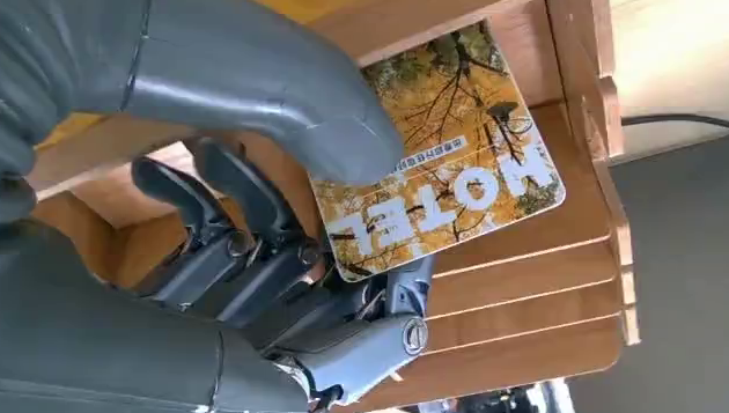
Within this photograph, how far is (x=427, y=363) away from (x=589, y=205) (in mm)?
119

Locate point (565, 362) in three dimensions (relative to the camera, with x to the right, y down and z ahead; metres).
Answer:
(0.095, 0.074, 0.231)

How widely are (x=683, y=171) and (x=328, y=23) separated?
0.279m

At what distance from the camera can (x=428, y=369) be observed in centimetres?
25.2

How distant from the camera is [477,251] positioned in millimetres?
193

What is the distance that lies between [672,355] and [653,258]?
2.41 inches

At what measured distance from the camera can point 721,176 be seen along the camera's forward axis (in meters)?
0.309

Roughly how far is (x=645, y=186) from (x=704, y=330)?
0.103m

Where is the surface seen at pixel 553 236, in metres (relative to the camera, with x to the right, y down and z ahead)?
(0.070, 0.011, 0.183)

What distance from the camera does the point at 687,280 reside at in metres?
0.279

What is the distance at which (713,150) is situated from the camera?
0.322m

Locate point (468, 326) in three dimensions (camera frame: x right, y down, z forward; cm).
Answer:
(4.9, 5.6, 23.1)

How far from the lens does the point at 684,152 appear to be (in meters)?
0.329

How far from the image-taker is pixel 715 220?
0.965 feet

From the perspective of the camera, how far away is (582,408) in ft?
0.849

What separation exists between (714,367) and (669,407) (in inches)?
1.27

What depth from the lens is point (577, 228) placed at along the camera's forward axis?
18.0 cm
